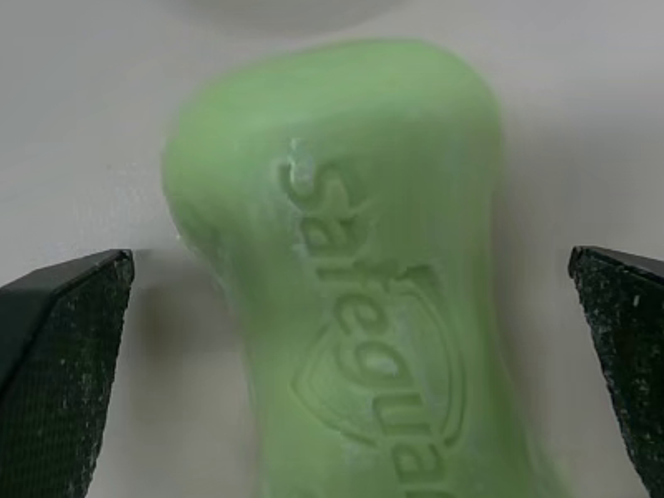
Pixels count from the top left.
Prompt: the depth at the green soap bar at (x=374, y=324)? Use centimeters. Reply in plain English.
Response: The green soap bar at (x=374, y=324) appears at a camera distance of 8.3 centimetres.

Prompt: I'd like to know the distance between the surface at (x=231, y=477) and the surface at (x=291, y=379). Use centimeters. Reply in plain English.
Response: The distance separating the surface at (x=231, y=477) and the surface at (x=291, y=379) is roughly 2.6 centimetres.

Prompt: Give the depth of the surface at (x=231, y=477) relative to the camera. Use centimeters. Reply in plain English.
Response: From the viewpoint of this photo, the surface at (x=231, y=477) is 10.0 centimetres away.

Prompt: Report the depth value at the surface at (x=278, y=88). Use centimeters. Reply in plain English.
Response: Relative to the camera, the surface at (x=278, y=88) sits at a depth of 8.6 centimetres.

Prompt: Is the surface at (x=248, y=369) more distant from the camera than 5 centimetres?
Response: yes

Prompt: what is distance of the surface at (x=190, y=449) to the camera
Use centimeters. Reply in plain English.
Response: The surface at (x=190, y=449) has a depth from the camera of 10.0 centimetres.

